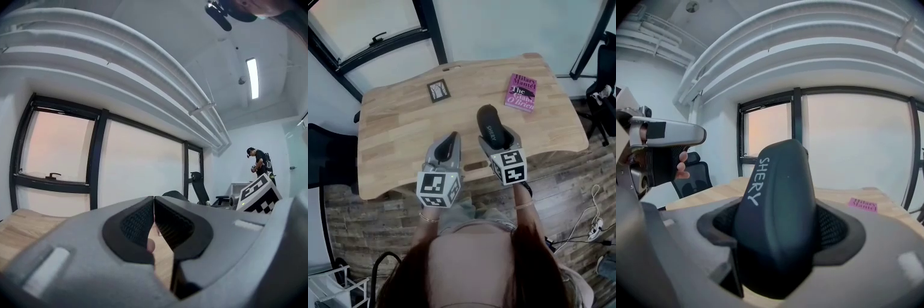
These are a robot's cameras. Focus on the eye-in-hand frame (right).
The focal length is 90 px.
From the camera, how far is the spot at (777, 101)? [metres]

1.081 metres.

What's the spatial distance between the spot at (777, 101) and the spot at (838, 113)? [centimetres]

76.4 centimetres.

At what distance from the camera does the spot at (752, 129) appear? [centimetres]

137.0 centimetres.

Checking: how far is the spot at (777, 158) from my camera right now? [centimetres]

10.1 centimetres.

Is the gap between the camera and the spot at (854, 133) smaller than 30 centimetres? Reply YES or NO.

NO.

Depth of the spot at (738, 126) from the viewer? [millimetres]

1374 millimetres.

